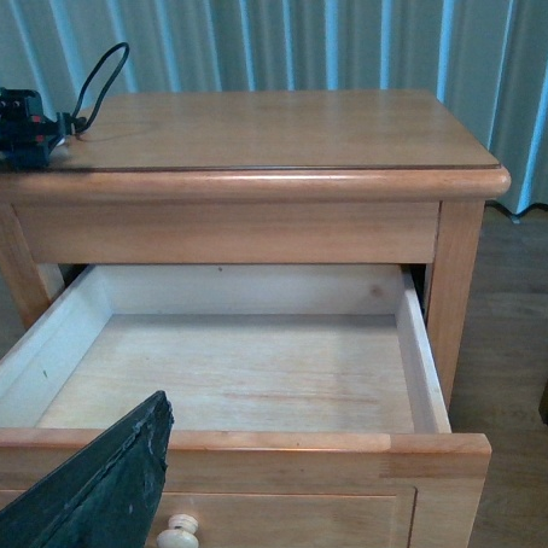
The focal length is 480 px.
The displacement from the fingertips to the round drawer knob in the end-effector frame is 9.4 cm left, 20.5 cm down and 9.9 cm forward.
